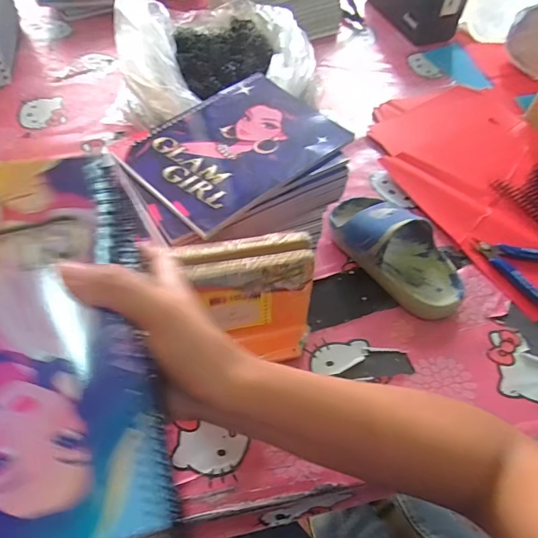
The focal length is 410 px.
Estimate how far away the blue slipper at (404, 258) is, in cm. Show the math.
Opposite edges: (342, 200), (458, 308)
Actual size parallel to the image plane: about 17.4 cm
Apparent size = sqrt((458 - 342)^2 + (308 - 200)^2) = 158 px
Depth = focal length * actual size / apparent size = 410 * 17.4 / 158 = 45.2 cm
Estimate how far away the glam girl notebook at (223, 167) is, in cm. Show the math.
Opposite edges: (172, 212), (293, 95)
Actual size parallel to the image plane: about 16.8 cm
Apparent size = sqrt((293 - 172)^2 + (212 - 95)^2) = 168 px
Depth = focal length * actual size / apparent size = 410 * 16.8 / 168 = 41.0 cm
